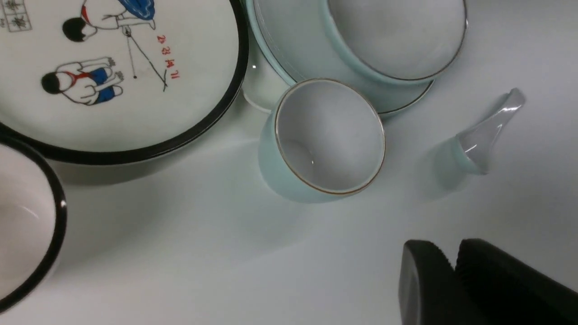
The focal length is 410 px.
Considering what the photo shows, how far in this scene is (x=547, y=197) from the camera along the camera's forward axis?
1.309 ft

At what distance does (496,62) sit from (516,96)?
4.1 centimetres

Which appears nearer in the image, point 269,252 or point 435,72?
point 269,252

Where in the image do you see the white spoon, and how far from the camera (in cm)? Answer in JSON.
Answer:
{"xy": [483, 136], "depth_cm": 39.2}

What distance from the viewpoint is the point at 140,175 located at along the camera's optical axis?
0.269 m

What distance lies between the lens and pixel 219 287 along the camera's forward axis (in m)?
0.266

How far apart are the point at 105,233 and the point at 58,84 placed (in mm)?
100

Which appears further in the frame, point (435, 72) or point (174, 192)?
point (435, 72)

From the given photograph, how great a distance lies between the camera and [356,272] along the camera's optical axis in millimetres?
304

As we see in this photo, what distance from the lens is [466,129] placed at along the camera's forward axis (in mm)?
387

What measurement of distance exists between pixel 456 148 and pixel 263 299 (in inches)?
8.85

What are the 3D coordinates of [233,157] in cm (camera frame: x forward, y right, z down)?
(29.5, -4.1, -0.7)

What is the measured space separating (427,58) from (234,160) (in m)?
0.179

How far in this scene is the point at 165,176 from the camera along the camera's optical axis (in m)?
0.274

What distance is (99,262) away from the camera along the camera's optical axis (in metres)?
0.246

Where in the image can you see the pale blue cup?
[329, 136]

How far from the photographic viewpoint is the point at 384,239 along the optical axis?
320 millimetres

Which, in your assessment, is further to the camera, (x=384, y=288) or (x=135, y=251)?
(x=384, y=288)

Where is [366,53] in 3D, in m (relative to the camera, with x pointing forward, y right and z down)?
(0.333, 0.062, -0.093)
